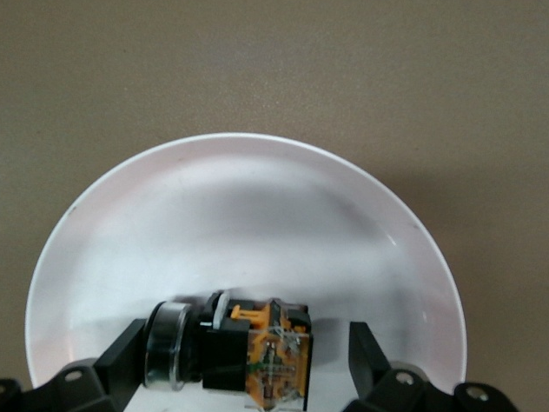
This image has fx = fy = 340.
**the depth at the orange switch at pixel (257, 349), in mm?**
131

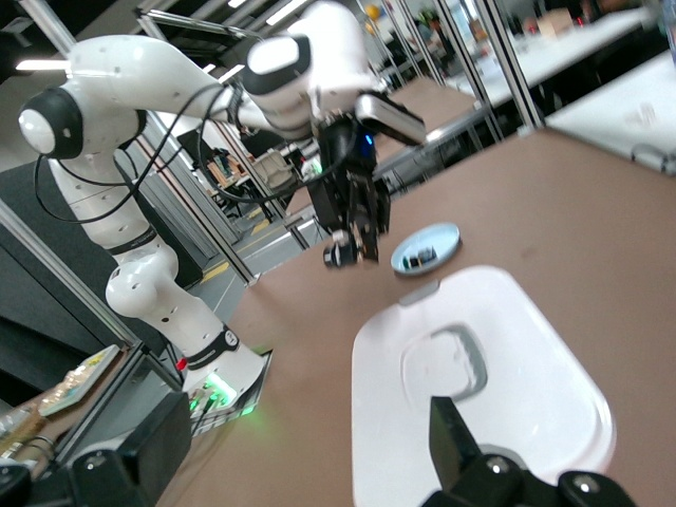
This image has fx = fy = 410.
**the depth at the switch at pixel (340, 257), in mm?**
554

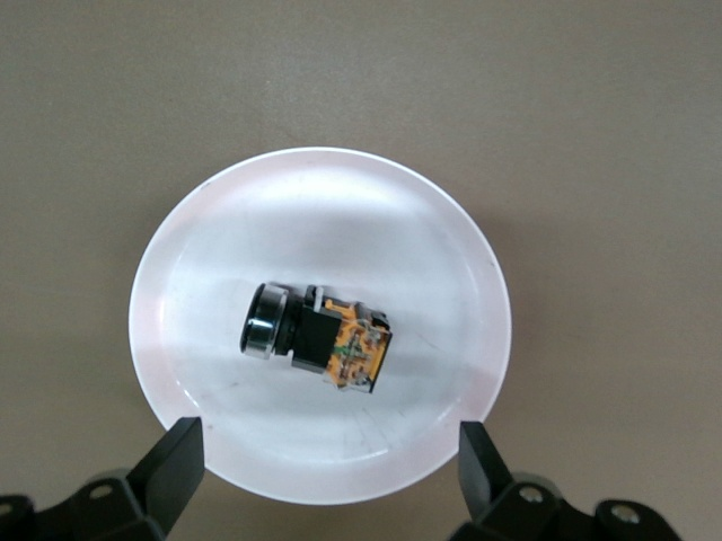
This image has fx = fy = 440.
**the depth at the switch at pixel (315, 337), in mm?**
202

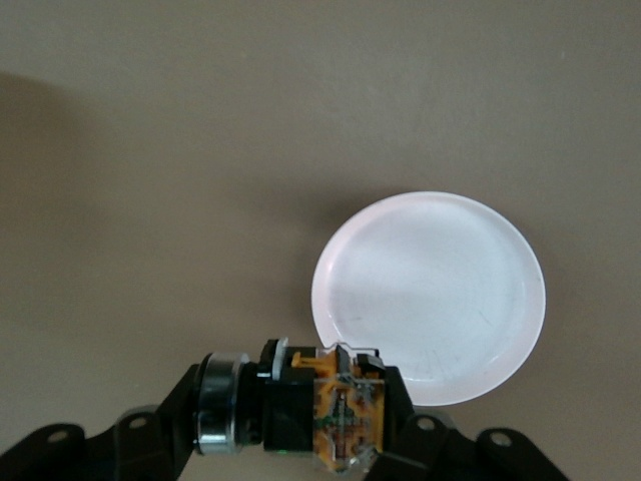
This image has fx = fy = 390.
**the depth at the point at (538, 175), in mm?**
296

